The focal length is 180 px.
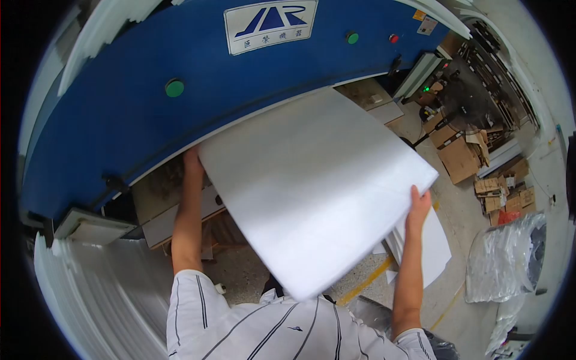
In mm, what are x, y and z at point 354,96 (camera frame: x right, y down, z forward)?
(289, -433, 879)

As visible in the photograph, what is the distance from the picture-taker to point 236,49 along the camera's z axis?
0.29 m

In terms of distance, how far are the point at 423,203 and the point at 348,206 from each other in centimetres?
21.2

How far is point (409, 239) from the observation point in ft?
1.29

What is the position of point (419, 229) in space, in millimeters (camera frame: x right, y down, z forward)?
(306, 132, 386)

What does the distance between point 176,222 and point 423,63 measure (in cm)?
126.5

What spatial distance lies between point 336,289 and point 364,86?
5.061 feet

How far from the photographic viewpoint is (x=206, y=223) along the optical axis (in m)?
0.80

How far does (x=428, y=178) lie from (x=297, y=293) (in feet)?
1.50

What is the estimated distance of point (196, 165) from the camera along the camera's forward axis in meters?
0.48

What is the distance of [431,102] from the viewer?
85.70 inches

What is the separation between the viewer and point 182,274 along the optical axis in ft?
0.93

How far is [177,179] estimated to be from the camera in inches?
24.13

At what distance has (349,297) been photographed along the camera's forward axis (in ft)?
4.54

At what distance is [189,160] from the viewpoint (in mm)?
478

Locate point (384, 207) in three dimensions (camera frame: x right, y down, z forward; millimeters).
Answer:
(213, 74, 422)

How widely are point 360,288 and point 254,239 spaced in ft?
4.88

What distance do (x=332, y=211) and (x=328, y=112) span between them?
0.960 ft
